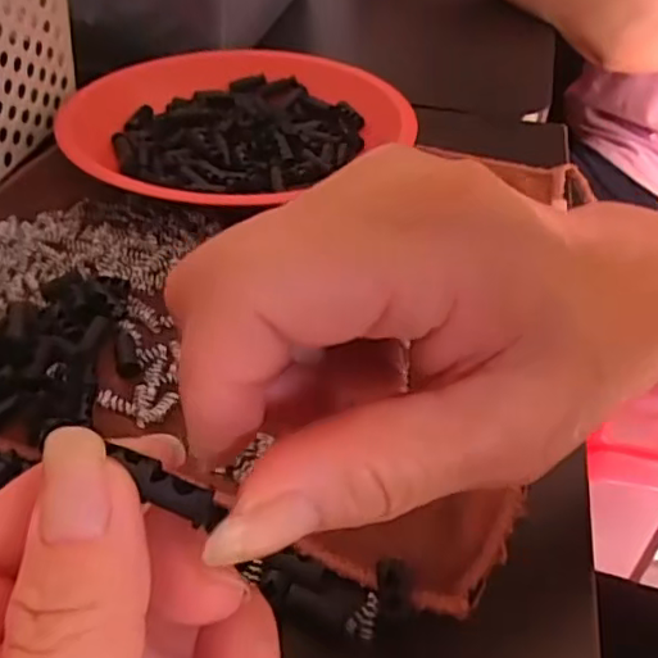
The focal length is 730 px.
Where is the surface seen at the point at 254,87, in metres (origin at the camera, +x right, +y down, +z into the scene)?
(-0.049, -0.160, 0.484)

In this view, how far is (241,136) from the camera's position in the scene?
406mm

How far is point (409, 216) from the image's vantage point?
12.7 cm

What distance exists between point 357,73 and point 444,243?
36.0cm

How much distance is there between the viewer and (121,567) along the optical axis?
124mm

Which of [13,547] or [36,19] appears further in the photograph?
[36,19]

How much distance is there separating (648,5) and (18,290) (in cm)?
52.6

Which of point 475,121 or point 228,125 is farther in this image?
point 475,121

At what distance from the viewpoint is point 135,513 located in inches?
5.16

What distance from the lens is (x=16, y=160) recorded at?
417mm

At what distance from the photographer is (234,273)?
0.126m

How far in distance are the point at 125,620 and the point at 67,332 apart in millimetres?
202

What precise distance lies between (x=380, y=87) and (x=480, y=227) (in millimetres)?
339

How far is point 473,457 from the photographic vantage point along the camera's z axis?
0.139 meters

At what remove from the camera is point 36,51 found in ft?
1.350

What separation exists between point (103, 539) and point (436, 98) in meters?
0.659

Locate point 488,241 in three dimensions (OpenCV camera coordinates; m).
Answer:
(0.028, -0.015, 0.129)

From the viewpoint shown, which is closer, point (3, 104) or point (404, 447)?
point (404, 447)

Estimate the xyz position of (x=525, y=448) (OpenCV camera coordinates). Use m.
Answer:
(0.038, 0.023, 0.142)

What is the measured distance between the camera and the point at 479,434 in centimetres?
13.9

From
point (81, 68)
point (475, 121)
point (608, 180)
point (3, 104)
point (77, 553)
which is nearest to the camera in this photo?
point (77, 553)

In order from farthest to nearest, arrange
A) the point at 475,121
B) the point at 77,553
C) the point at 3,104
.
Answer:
the point at 475,121 → the point at 3,104 → the point at 77,553

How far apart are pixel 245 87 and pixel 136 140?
10.0 cm
